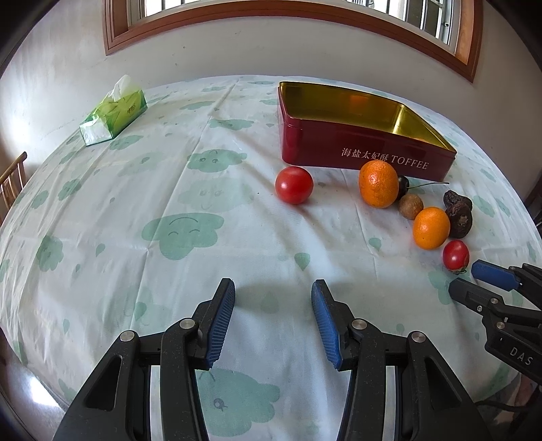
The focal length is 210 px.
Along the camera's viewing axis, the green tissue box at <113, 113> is 0.25 m out.
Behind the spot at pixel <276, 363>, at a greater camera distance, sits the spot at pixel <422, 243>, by 0.04 m.
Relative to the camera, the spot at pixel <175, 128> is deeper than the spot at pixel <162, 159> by 0.05 m.
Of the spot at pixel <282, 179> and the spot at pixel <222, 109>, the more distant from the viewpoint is the spot at pixel <222, 109>.
